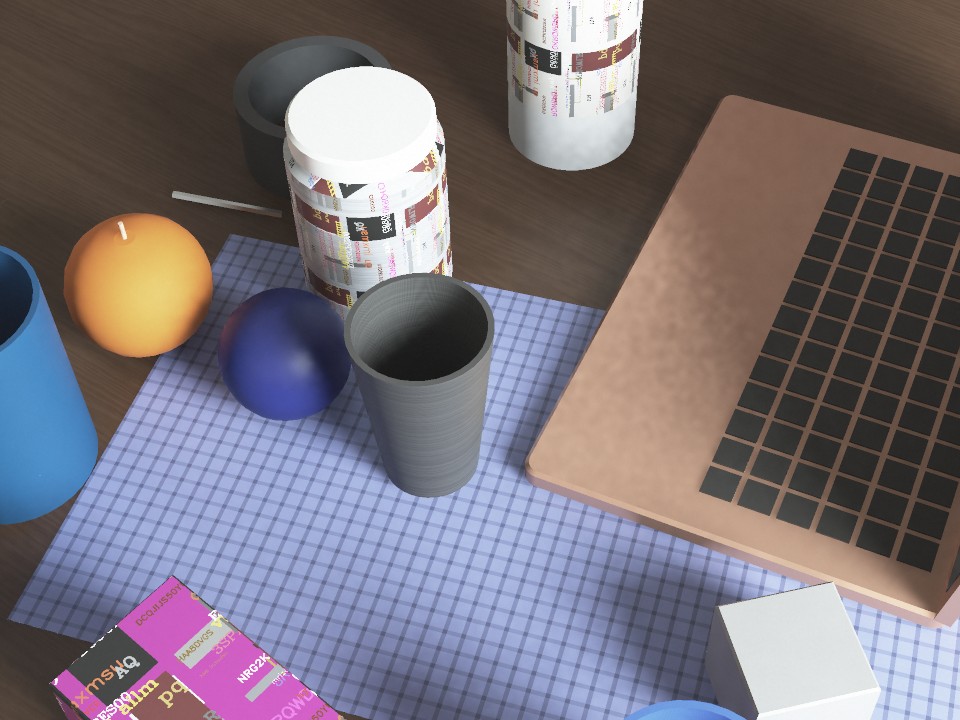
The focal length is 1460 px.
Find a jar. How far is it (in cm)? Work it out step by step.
Location: (366, 182)
Edges: (292, 204), (446, 177)
Size in pixels = √((446 - 292)² + (204 - 177)²) = 156 px
Real size ≈ 7.9 cm
Distance from the camera = focal length × real size / size in pixels = 1460 × 7.9 / 156 = 73.9 cm
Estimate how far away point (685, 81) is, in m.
0.910
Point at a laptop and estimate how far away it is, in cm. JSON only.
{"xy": [785, 364], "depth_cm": 74.5}
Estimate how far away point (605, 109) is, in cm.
83.1
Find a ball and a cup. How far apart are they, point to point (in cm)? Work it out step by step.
Ball: at (284, 354), depth ≈ 69.9 cm
Cup: at (423, 348), depth ≈ 70.4 cm
Difference across the image ≈ 6.6 cm
Depth difference = 70.4 - 69.9 = 0.5 cm
Straight-line distance = √(difference across the image² + depth difference²) = √(6.6² + 0.5²) = 6.6 cm
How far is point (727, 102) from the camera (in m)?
0.878
